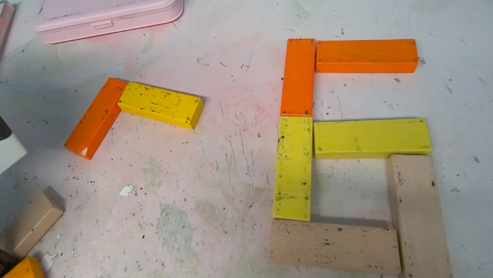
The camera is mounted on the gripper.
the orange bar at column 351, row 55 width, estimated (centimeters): 3.1
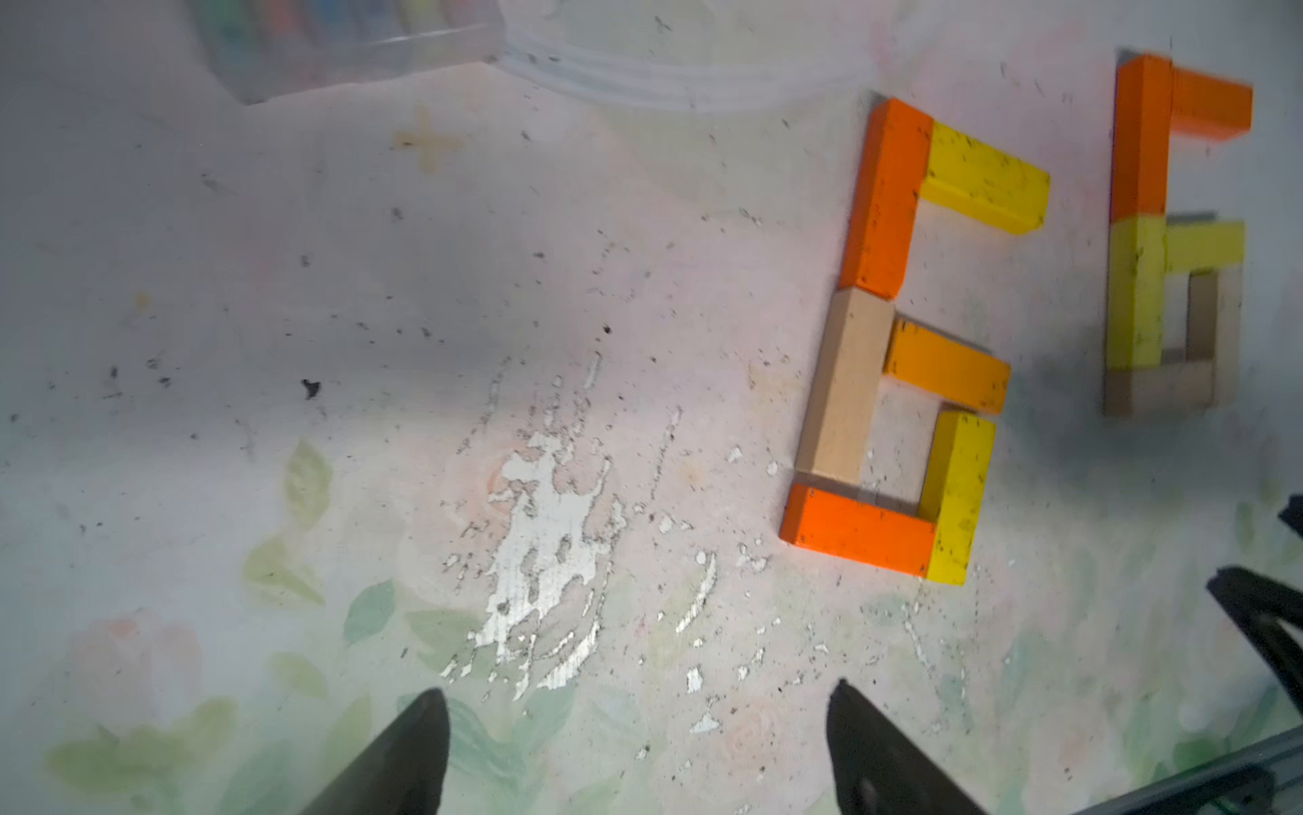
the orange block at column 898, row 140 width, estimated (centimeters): 3.2
